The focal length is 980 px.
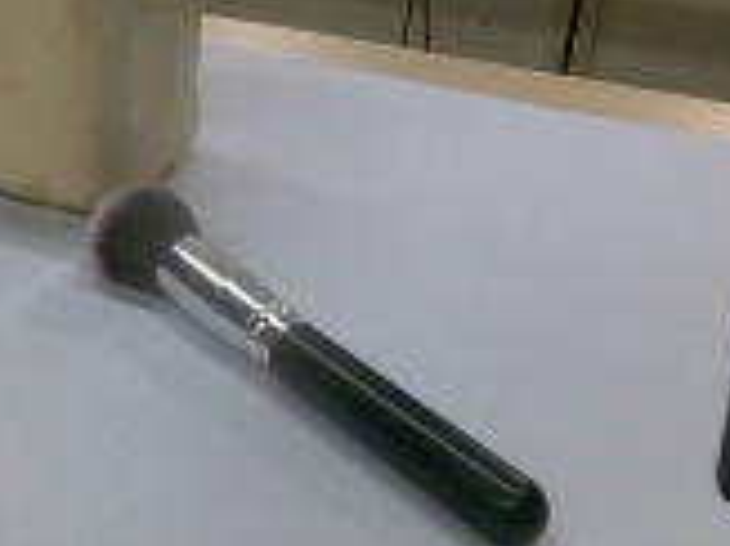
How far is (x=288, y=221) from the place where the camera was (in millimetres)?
348

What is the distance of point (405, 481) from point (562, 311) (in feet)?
0.309

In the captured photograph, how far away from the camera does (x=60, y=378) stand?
0.858 feet

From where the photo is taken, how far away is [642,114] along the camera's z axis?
51.0 cm

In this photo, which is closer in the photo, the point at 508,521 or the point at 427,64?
the point at 508,521

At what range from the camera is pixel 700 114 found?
20.44 inches

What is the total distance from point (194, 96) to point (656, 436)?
0.199 metres

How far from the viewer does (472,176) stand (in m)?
0.389

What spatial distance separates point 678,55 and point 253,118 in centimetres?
121.9

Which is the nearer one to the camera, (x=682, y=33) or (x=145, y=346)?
(x=145, y=346)

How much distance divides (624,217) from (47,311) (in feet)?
0.678

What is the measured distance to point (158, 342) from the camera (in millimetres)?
280

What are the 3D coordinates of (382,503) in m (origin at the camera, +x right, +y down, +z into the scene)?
(0.003, 0.054, 0.238)

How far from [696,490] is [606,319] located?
2.79 inches

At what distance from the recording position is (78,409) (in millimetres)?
252

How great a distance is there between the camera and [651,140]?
17.00 inches

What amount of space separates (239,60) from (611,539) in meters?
0.315

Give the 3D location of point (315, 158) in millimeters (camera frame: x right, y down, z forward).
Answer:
(-21, -46, 391)

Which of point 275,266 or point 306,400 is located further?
point 275,266

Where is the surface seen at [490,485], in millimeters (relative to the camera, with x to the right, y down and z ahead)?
(26, 47, 227)

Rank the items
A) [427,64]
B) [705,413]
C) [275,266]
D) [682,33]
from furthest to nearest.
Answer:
1. [682,33]
2. [427,64]
3. [275,266]
4. [705,413]

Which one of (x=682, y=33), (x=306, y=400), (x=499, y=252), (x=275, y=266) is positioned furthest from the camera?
(x=682, y=33)

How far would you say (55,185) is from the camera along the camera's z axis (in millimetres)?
328
